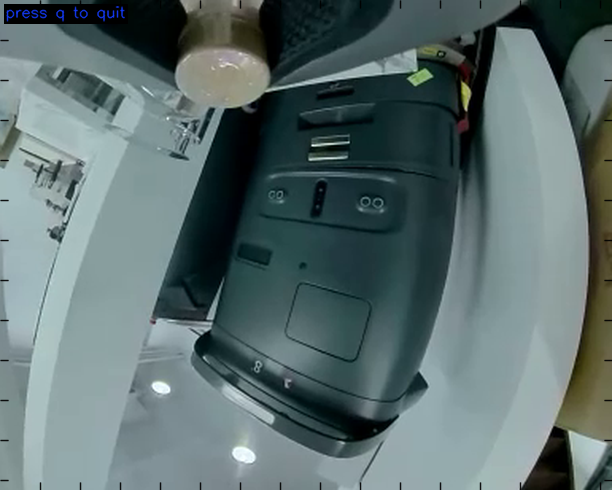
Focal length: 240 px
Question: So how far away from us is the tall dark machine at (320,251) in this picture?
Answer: The camera sees the tall dark machine at (320,251) at a depth of 53.4 cm.

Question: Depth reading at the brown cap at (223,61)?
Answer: From where the picture was taken, the brown cap at (223,61) is about 6.4 cm away.

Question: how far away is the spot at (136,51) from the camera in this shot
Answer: The distance between the lens and the spot at (136,51) is 4.3 cm.

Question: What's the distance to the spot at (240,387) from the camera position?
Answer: From the lens, the spot at (240,387) is about 48.2 cm away.

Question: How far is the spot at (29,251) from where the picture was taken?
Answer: The camera sees the spot at (29,251) at a depth of 255.5 cm.

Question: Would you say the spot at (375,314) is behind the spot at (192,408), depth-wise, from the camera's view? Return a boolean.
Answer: false

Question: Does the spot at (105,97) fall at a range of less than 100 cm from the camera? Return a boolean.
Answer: true

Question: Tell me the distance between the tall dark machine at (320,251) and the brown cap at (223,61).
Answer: In the real scene, the tall dark machine at (320,251) and the brown cap at (223,61) are separated by 48.0 cm, point to point.

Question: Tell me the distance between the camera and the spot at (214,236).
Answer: The z-distance from the camera to the spot at (214,236) is 85.2 cm.

